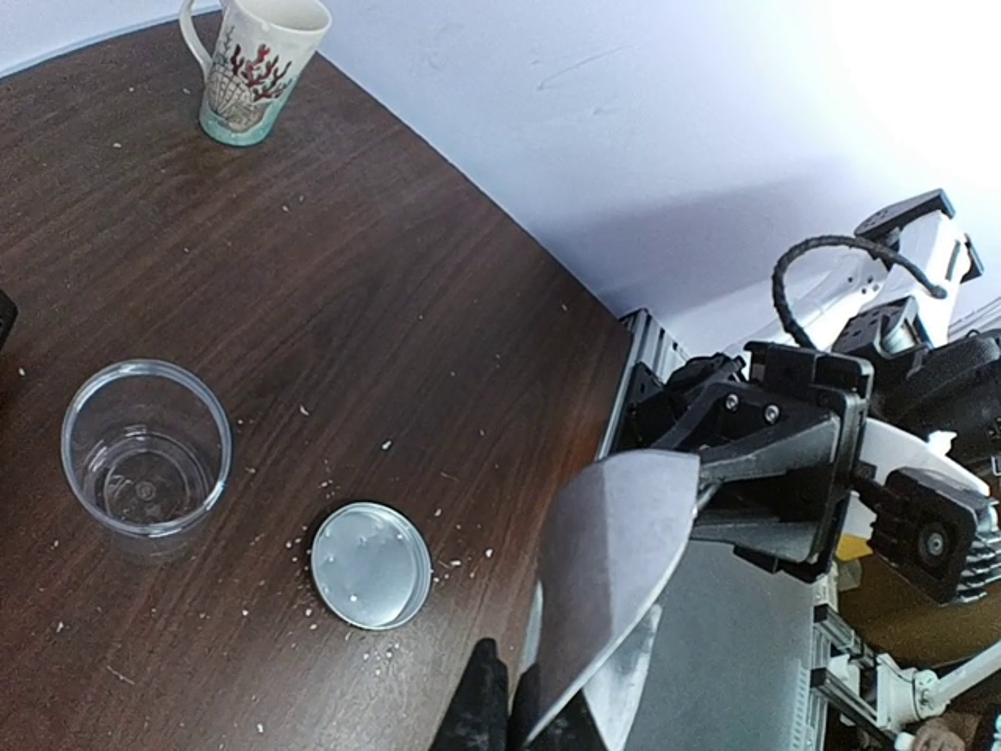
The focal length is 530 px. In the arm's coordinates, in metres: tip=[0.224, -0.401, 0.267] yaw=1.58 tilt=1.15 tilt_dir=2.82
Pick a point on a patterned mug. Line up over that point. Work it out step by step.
Patterned mug: at (269, 38)
Where the gripper would land: (519, 664)
Error right in the image: about -0.165 m
Error up in the image: about 0.401 m
Image right, in the arm's axes = (cos(yaw), sin(yaw)) = (cos(1.58), sin(1.58)) = (-0.009, 1.000)
Image up, in the arm's axes = (-sin(yaw), cos(yaw)) = (-1.000, -0.009)
Move = error right * image right + error up * image up = -0.165 * (-0.009, 1.000) + 0.401 * (-1.000, -0.009) = (-0.400, -0.169) m
Target = tip + move = (0.224, -0.401) + (-0.400, -0.169) = (-0.176, -0.570) m
Distance to move = sqrt((-0.400)^2 + (-0.169)^2) = 0.434 m
Lined up before the move (within 0.02 m)? 0.434 >= 0.02, so no
